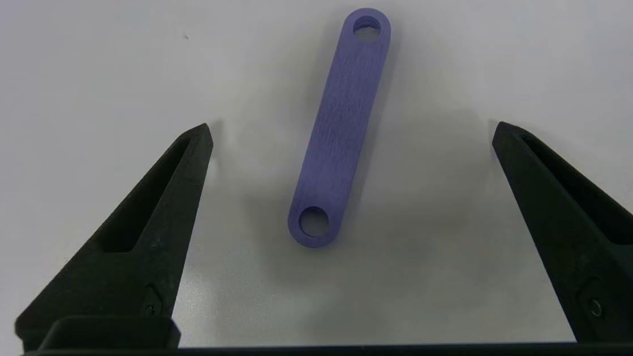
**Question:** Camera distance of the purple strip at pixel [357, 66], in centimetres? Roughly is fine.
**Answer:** It's roughly 13 centimetres from the lens.

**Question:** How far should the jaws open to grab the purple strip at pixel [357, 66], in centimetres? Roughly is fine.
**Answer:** About 2 centimetres, judging by the image.

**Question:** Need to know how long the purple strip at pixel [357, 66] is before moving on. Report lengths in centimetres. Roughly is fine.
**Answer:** I'd guess 9 centimetres.

